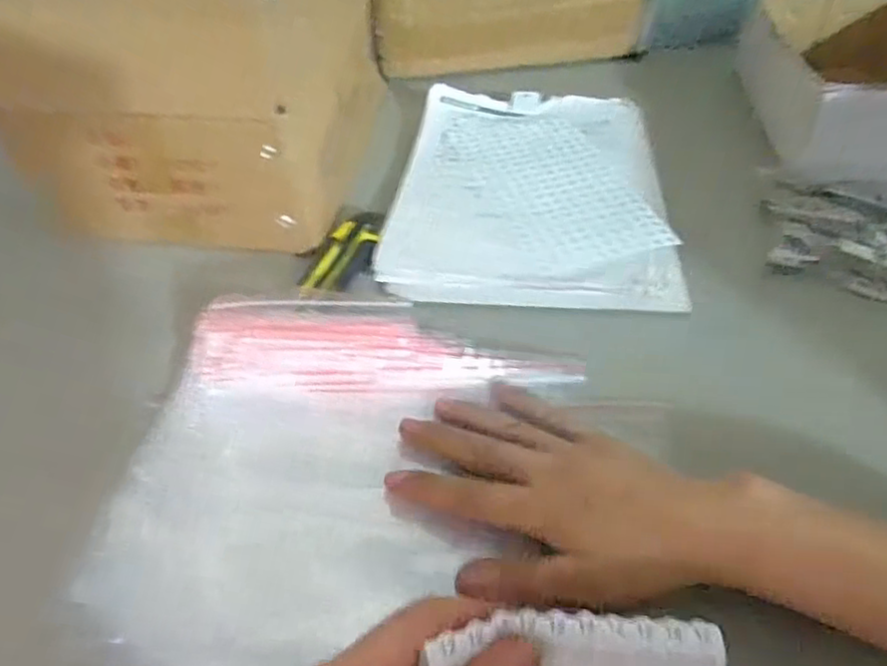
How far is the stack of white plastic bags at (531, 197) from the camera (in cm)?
61.5
